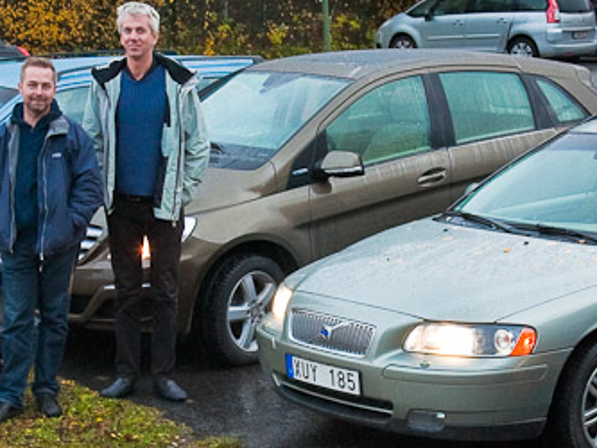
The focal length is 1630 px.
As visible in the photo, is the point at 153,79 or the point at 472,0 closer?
the point at 153,79

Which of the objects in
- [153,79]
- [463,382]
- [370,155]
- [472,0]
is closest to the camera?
[463,382]

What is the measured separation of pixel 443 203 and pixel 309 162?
1.00m

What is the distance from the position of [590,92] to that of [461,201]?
2.61 meters

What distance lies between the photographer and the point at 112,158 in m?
8.15

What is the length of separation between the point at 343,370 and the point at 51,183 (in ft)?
5.44

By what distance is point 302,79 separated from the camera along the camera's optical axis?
33.1 ft

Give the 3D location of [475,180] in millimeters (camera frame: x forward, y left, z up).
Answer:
(10052, -1097, 271)

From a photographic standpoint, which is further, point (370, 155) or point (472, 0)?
point (472, 0)

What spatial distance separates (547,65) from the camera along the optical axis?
10868mm

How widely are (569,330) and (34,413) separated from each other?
2703 millimetres

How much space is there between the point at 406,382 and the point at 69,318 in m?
2.47

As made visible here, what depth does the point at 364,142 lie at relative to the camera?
9.73 metres

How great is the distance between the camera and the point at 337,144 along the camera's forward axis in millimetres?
9582

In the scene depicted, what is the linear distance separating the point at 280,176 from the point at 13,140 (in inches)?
81.3

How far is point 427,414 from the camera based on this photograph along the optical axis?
22.7 feet

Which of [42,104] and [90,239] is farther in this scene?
[90,239]

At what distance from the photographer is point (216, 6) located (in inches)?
1266

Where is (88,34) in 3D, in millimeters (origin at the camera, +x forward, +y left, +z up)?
(28472, 3653, 3293)

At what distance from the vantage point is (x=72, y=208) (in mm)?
7700

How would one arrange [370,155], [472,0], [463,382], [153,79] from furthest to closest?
1. [472,0]
2. [370,155]
3. [153,79]
4. [463,382]

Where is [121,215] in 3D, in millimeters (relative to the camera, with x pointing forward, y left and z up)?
(8272, 901, 40)

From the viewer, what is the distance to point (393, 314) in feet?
23.3
